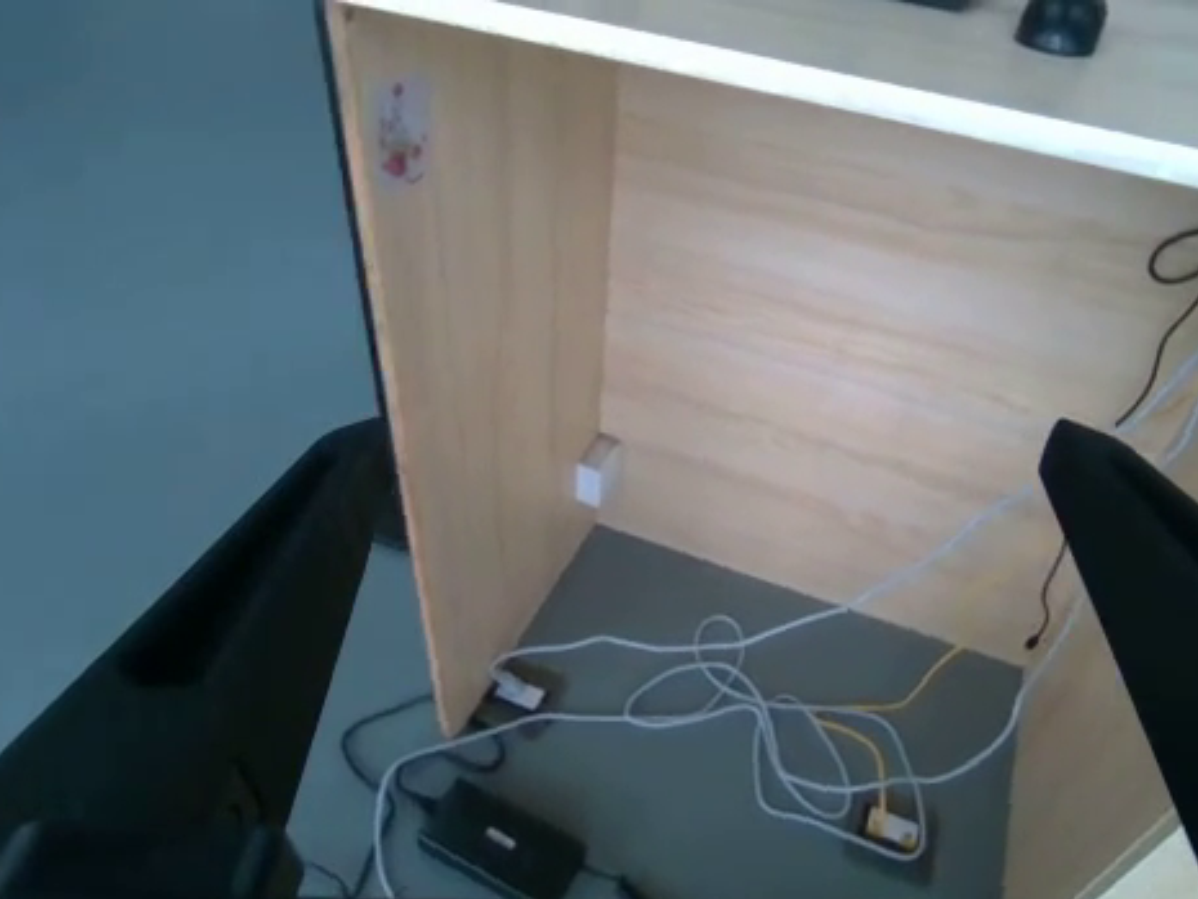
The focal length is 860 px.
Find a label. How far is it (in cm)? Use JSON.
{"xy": [400, 99], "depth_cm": 63.1}
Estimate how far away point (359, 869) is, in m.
1.056
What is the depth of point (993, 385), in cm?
104.8
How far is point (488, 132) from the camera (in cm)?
75.1
